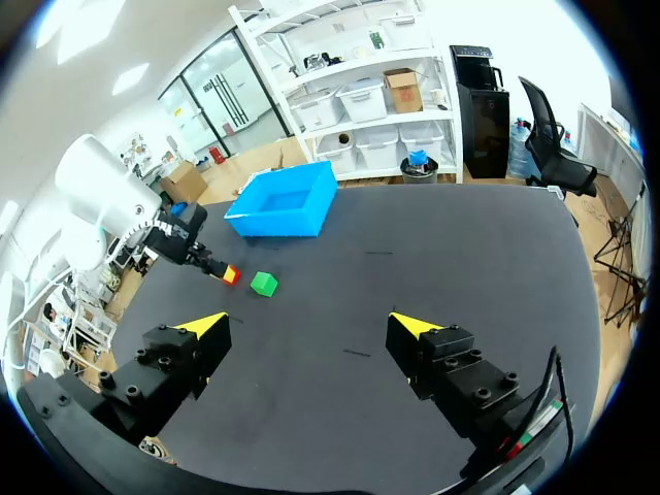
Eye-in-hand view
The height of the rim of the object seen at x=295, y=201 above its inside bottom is 7.0 centimetres.
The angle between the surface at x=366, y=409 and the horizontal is 0 deg.
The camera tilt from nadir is 44 deg.
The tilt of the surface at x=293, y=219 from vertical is 1 deg.
